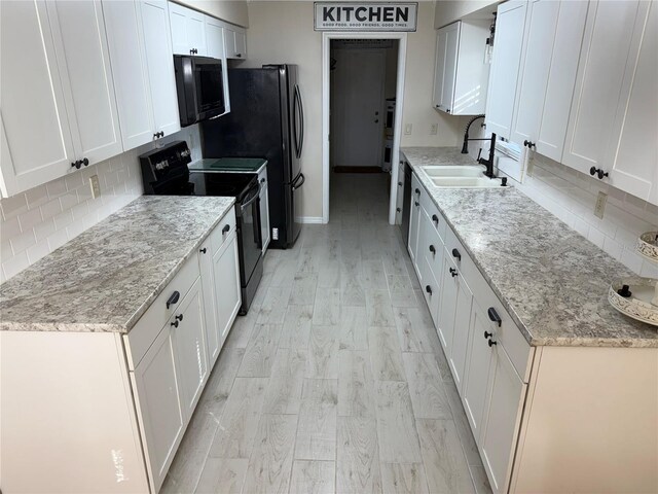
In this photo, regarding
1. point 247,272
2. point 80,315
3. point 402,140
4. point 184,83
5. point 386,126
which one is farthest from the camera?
point 386,126

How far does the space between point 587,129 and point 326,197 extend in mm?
3664

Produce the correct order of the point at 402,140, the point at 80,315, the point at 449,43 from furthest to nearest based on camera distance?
the point at 402,140 > the point at 449,43 > the point at 80,315

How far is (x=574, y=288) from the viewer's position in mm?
1780

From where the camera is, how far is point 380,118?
7828 mm

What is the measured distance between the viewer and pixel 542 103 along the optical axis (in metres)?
2.26

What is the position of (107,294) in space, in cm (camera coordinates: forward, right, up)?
(172, -84, -18)

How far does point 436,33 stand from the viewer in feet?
15.4

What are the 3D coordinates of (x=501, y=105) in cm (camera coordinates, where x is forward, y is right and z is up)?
(286, 109, 89)

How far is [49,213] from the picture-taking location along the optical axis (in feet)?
6.86

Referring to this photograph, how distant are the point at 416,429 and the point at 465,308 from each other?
2.22 feet

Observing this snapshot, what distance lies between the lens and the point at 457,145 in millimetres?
5008

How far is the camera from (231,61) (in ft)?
15.2

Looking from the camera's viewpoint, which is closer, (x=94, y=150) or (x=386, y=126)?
(x=94, y=150)

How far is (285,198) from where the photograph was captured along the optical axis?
441cm

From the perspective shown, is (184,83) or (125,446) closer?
(125,446)

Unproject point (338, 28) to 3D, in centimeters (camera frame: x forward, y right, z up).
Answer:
(468, 10, 225)

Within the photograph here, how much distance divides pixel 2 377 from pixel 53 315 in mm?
303

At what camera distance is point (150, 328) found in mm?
1738

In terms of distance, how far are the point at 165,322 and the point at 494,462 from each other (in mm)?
1462

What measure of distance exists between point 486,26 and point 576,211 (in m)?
2.15

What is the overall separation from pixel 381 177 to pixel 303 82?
3.02 meters

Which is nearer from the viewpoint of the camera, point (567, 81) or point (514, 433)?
point (514, 433)
